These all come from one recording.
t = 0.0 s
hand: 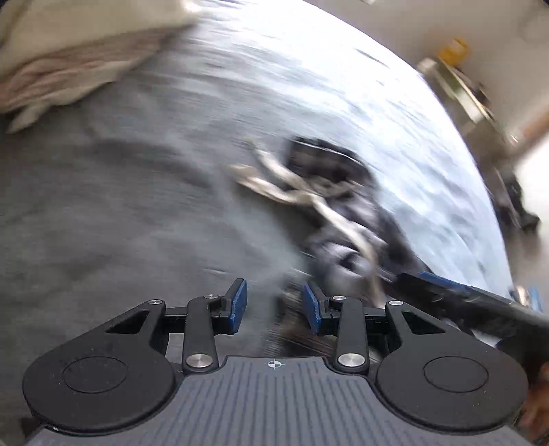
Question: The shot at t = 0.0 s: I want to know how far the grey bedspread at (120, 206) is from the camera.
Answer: About 23.0 cm.

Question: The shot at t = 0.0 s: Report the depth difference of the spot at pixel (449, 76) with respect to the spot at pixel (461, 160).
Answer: About 52.2 cm.

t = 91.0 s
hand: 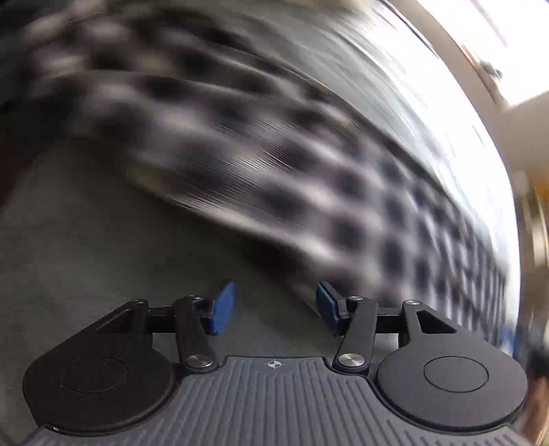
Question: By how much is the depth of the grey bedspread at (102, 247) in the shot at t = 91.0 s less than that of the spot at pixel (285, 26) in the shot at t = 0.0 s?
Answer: 43.2 cm.

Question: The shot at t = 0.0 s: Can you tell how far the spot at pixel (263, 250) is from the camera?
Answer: About 27.3 cm.

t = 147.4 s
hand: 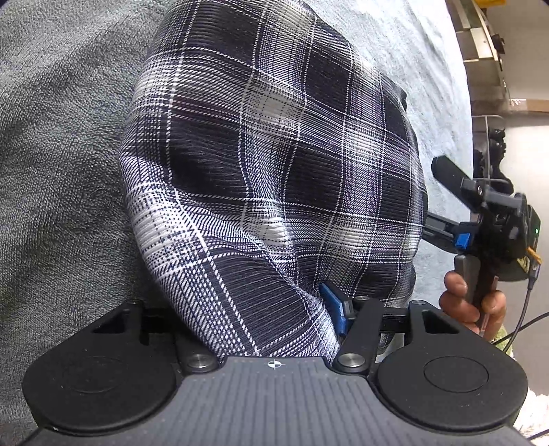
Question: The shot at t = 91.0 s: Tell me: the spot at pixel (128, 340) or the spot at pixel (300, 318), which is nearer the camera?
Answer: The spot at pixel (128, 340).

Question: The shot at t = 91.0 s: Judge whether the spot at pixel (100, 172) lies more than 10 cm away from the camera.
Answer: Yes.

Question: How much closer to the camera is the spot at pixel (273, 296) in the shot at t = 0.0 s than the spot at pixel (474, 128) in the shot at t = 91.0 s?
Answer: 49.8 cm.

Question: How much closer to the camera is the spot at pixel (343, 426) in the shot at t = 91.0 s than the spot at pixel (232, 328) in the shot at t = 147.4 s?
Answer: 3.3 cm.

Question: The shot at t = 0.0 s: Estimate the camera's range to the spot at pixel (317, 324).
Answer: About 9.8 cm.

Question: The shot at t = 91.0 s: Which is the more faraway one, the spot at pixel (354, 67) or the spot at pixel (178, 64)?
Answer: The spot at pixel (354, 67).

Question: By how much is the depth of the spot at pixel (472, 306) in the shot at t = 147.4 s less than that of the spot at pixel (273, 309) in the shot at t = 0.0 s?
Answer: 8.3 cm.

